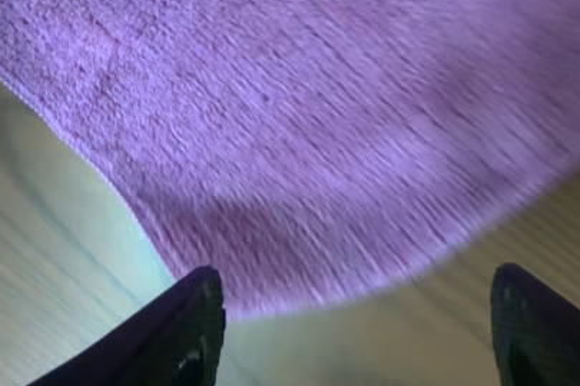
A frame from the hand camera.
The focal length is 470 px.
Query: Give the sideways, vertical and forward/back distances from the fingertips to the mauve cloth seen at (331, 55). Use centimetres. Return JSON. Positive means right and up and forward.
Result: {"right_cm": -0.7, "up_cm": 2.7, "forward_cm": 8.9}
